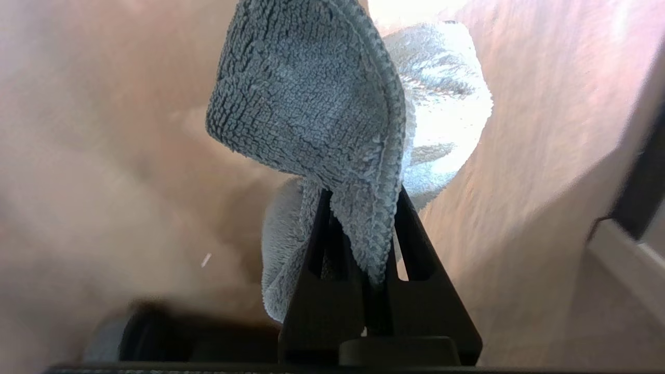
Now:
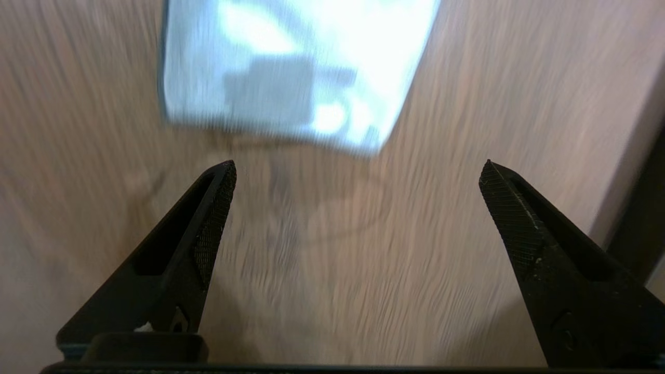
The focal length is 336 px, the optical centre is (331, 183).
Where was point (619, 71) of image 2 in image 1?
out of view
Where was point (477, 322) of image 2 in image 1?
[512, 234]
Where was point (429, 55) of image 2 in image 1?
out of view
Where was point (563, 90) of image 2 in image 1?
out of view
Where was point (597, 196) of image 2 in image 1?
[638, 98]
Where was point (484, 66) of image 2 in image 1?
out of view
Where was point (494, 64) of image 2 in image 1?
out of view
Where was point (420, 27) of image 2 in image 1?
out of view
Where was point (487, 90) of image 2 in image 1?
out of view
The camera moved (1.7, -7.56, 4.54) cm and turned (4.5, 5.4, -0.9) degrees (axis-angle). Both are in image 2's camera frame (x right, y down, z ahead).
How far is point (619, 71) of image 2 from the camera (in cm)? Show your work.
Same point in image 1: out of view, so can't triangulate
Depth ~ 30.8 cm
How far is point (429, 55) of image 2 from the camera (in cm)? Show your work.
Same point in image 1: out of view, so can't triangulate
Depth ~ 28.0 cm
